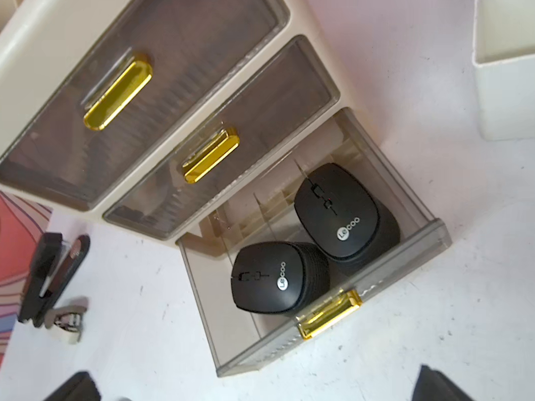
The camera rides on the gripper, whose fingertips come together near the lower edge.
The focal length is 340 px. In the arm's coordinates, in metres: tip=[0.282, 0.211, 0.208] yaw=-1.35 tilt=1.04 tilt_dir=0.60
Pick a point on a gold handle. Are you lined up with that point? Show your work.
Gold handle: pixel (132, 78)
Where the gripper would land if lowered vertically: (407, 385)
Gap right in the picture ≈ -0.079 m
Gap up in the picture ≈ 0.141 m
Picture right, in the arm's axes = (cos(yaw), sin(yaw)) = (cos(-1.35), sin(-1.35)) = (0.219, -0.976)
Picture up, in the arm's axes = (-sin(yaw), cos(yaw)) = (0.976, 0.219)
Move = gap right × picture right + gap up × picture up = -0.079 × (0.219, -0.976) + 0.141 × (0.976, 0.219) = (0.120, 0.108) m
New position = tip + move = (0.282, 0.211) + (0.120, 0.108) = (0.402, 0.319) m
Distance to move = √(0.120² + 0.108²) = 0.161 m
Lined up (within 0.02 m)? 0.161 ≥ 0.02, so no
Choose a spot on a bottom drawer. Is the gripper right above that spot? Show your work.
Bottom drawer: pixel (230, 230)
Where the gripper would land if lowered vertically: (407, 385)
Gap right in the picture ≈ -0.156 m
Gap up in the picture ≈ 0.139 m
Picture right, in the arm's axes = (cos(yaw), sin(yaw)) = (cos(-1.35), sin(-1.35)) = (0.219, -0.976)
Picture up, in the arm's axes = (-sin(yaw), cos(yaw)) = (0.976, 0.219)
Move = gap right × picture right + gap up × picture up = -0.156 × (0.219, -0.976) + 0.139 × (0.976, 0.219) = (0.102, 0.183) m
New position = tip + move = (0.282, 0.211) + (0.102, 0.183) = (0.384, 0.394) m
Distance to move = √(0.102² + 0.183²) = 0.210 m
Lined up (within 0.02 m)? 0.210 ≥ 0.02, so no
